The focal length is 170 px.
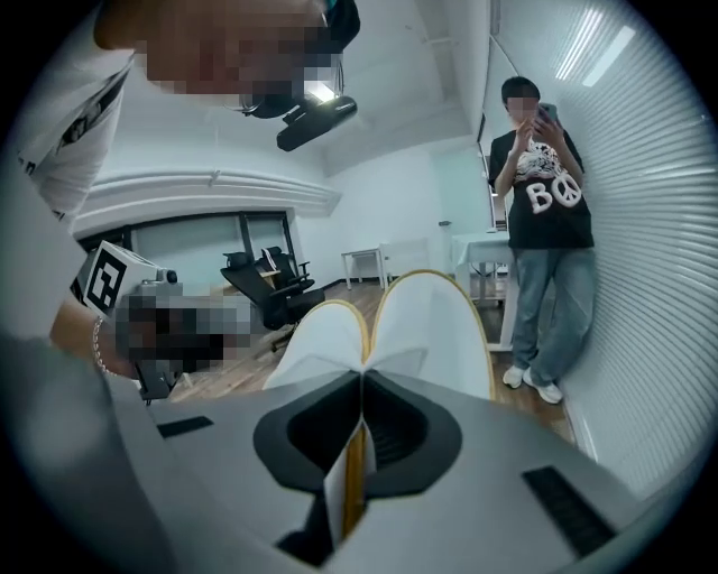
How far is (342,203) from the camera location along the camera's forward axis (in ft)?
11.034

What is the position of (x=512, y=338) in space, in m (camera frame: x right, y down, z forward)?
(0.961, 0.323, 0.858)

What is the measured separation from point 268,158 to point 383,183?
2.049 meters

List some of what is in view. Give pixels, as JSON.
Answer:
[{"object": "person", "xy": [545, 178]}]

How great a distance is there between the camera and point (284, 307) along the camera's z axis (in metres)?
1.285

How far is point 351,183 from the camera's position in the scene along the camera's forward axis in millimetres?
3138

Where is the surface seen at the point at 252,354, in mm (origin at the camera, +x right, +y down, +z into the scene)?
(-1117, 682, 1480)

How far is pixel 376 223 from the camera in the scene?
315.4 cm

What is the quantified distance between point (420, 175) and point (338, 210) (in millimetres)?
1809

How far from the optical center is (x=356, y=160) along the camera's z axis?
2.944 meters

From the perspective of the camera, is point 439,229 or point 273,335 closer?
point 273,335

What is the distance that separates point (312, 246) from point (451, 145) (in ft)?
10.165

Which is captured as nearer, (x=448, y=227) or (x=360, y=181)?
(x=448, y=227)

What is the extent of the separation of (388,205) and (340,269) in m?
1.799

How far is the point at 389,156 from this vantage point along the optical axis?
2632 mm

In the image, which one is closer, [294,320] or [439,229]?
[294,320]

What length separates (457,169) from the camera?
2193mm

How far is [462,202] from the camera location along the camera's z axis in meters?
2.315
